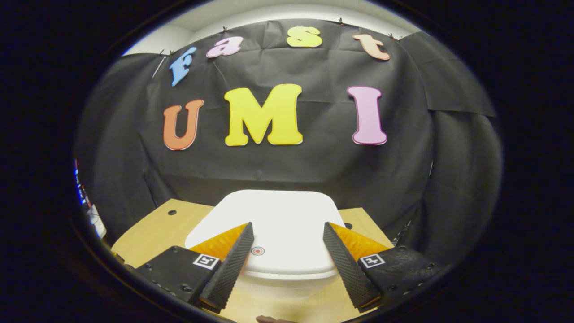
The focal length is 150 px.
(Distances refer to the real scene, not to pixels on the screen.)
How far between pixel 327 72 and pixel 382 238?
2.742 feet

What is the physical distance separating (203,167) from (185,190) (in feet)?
0.78

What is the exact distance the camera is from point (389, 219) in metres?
0.62

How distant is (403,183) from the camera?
56.6 centimetres

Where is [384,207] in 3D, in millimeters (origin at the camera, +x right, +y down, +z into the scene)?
(530, 256, 616)

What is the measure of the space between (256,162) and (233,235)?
0.52m

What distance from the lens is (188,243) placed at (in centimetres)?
11.2

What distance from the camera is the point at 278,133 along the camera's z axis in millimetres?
579

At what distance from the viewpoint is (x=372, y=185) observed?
0.60 m

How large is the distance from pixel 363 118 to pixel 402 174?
1.282 ft

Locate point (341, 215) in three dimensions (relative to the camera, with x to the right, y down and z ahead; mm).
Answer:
(256, 265, 605)

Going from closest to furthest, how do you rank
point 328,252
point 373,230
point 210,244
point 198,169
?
1. point 210,244
2. point 328,252
3. point 373,230
4. point 198,169

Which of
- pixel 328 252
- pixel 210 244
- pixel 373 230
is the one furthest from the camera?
pixel 373 230

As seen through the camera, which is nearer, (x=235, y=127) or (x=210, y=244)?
(x=210, y=244)

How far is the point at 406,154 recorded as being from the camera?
531mm

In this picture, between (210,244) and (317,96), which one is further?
(317,96)

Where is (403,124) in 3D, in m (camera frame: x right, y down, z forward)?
(0.568, -0.233, 0.492)

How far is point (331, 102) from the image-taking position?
1.723ft

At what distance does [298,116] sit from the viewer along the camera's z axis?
554 mm

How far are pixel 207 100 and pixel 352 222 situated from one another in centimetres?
95.0

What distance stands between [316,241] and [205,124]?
2.293ft

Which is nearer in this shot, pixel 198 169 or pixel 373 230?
pixel 373 230

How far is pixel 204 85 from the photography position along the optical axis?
535mm
